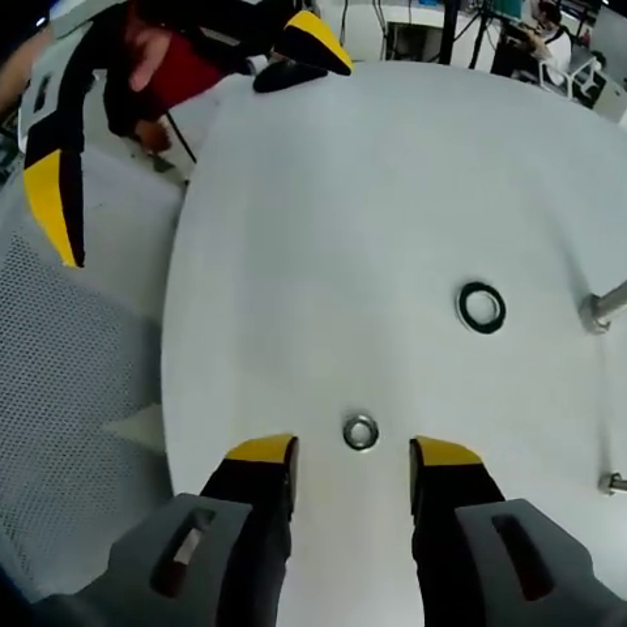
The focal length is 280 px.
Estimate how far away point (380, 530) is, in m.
0.112
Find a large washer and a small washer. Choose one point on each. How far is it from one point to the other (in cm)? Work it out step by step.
Large washer: pixel (482, 307), depth ≈ 14.9 cm
Small washer: pixel (361, 431), depth ≈ 13.1 cm
Gap in the image plane ≈ 9.7 cm
Depth gap = 14.9 − 13.1 = 1.8 cm
Straight-line distance = √(gap in the image plane² + depth gap²) = √(9.7² + 1.8²) = 9.9 cm
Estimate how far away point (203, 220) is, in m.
0.184
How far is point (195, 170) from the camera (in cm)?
20.8
